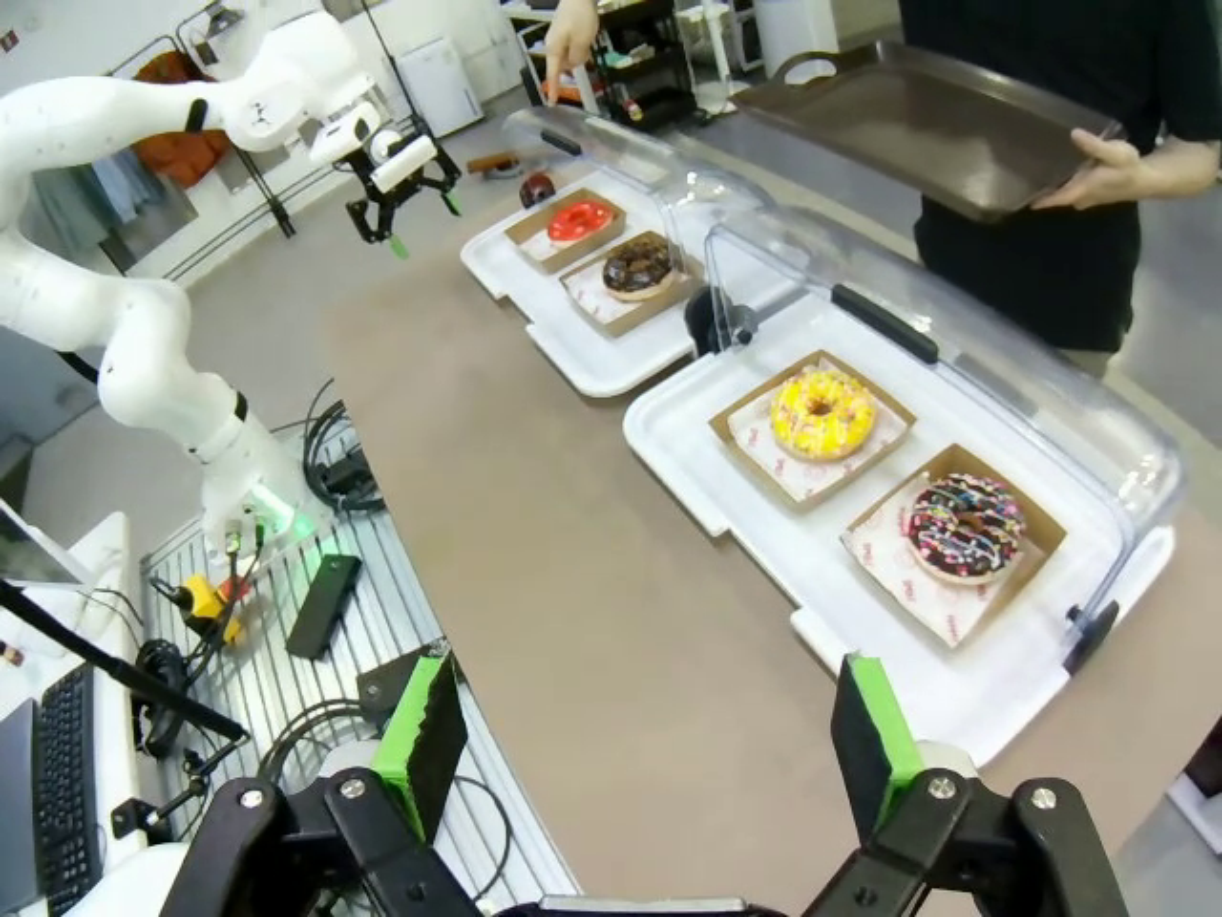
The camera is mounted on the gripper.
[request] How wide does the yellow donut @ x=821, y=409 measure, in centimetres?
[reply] Somewhere near 9.2 centimetres.
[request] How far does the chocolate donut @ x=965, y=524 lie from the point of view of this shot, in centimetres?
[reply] Roughly 48.3 centimetres.
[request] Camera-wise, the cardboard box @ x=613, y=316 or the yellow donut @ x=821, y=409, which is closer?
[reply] Closer: the yellow donut
